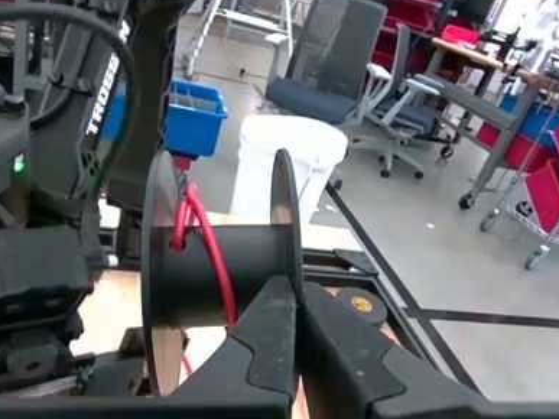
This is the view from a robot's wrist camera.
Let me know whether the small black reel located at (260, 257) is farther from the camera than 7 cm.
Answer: Yes
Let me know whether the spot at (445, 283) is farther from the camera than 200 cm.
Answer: Yes
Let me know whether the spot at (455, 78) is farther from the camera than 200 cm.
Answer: Yes
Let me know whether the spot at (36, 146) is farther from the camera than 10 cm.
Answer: Yes
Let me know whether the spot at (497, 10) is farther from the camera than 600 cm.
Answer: No
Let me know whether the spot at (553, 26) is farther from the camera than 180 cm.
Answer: Yes
